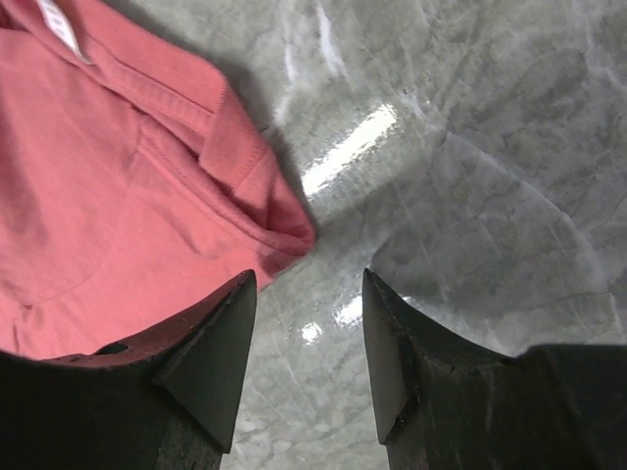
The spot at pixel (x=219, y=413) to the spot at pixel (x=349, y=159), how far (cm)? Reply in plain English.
Around 8.9 centimetres.
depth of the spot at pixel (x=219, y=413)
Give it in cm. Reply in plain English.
Roughly 9.9 centimetres from the viewpoint.
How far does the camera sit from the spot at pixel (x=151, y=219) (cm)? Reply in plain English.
It's about 18.5 centimetres away.
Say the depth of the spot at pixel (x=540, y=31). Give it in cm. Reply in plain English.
Maybe 9.8 centimetres.
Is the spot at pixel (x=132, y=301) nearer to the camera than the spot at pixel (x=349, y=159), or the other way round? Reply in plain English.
The spot at pixel (x=349, y=159), I think.
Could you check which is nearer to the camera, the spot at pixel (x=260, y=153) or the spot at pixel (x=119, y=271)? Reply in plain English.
The spot at pixel (x=260, y=153), I think.
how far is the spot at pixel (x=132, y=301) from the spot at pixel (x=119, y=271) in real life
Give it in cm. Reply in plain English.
Best guess: 1.9 centimetres.
